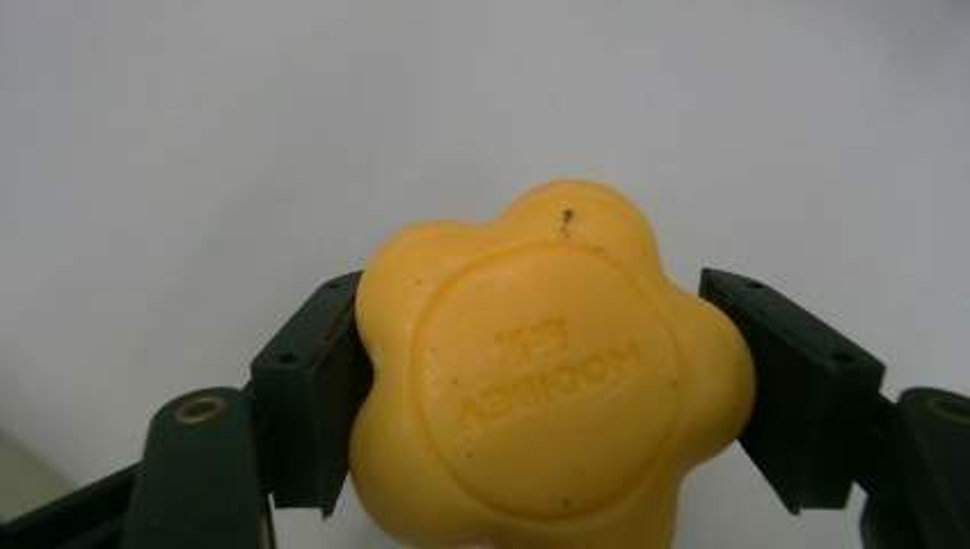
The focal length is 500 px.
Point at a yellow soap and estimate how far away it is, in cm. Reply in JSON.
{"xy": [563, 371], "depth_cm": 6.6}
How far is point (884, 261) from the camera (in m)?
0.146
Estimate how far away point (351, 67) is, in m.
0.167
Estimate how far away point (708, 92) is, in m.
0.163
